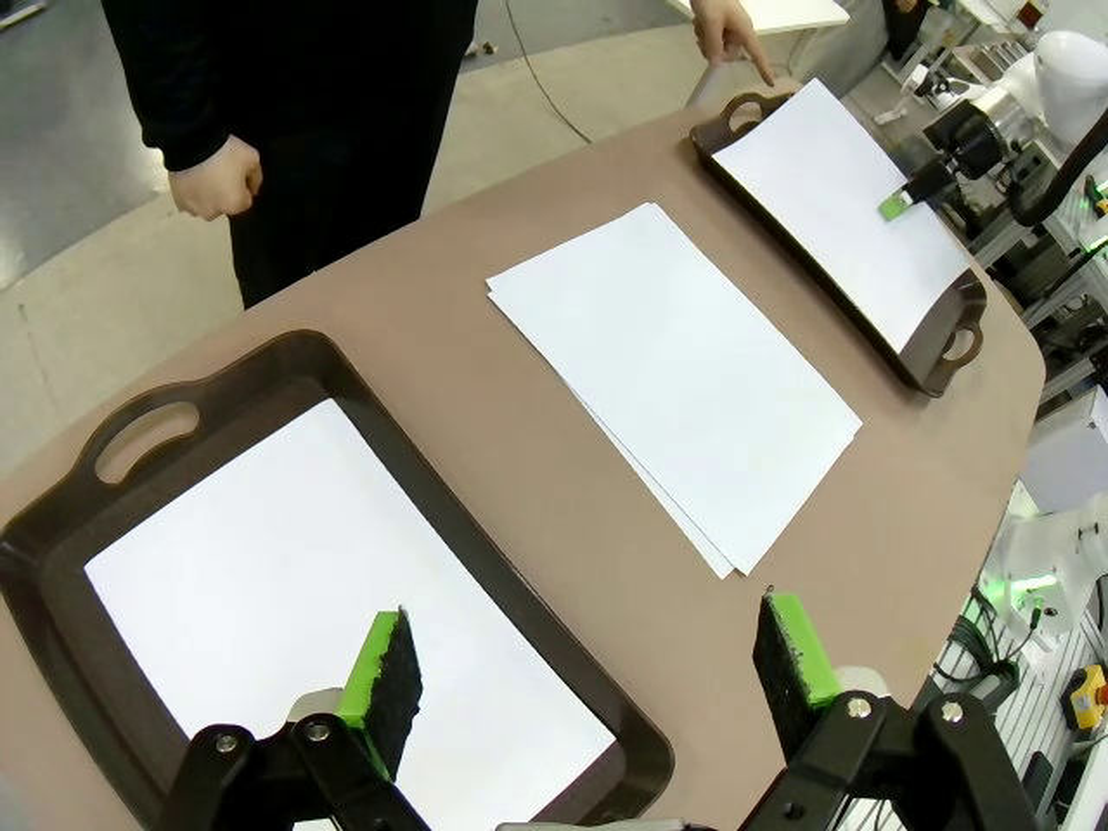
How long is it, the white sheet at (676,362), in m? No need to be exact. Leave out the unit. -> 0.30
Report the depth value at the white sheet at (676,362). Answer in m. No need to be exact. Leave out the unit. -> 0.51
